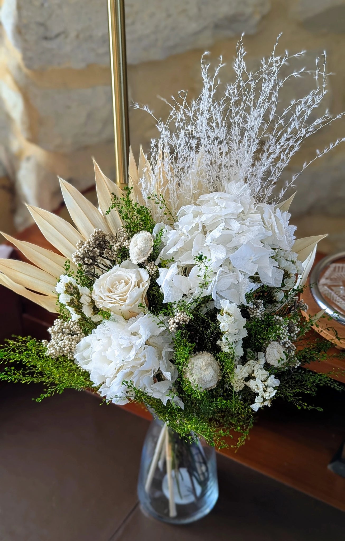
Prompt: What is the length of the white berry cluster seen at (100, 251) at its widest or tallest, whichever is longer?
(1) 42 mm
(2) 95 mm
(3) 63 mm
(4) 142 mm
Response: 3

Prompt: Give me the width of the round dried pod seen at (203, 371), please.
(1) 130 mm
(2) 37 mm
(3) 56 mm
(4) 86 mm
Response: 2

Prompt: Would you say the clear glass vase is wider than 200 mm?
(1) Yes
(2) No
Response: 2

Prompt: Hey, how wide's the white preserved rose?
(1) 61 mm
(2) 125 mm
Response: 1

